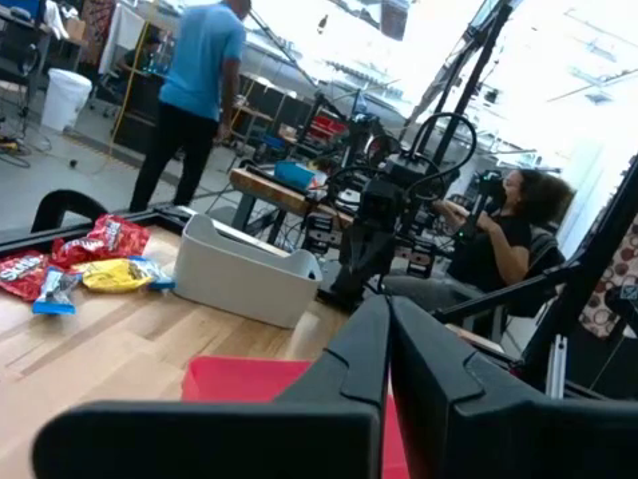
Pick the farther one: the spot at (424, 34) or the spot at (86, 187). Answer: the spot at (424, 34)
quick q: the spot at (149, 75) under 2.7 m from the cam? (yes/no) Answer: no
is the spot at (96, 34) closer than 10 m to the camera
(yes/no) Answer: yes
